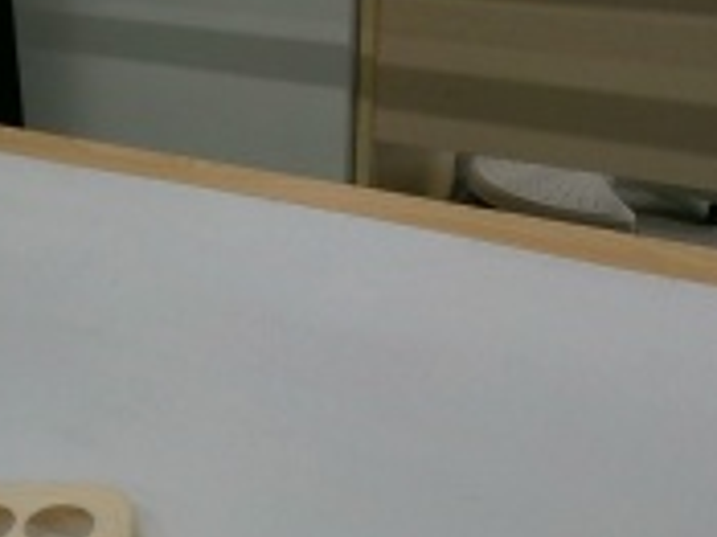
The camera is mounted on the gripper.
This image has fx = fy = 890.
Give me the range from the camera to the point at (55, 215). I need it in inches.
17.9in from the camera.
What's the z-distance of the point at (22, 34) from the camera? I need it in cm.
174.4cm, roughly.
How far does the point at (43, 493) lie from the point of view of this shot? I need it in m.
That's 0.239m.
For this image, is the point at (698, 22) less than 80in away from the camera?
Yes.
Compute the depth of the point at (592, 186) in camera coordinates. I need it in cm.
Looks like 201.4cm.
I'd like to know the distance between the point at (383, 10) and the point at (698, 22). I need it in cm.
About 49.1cm, straight-line.
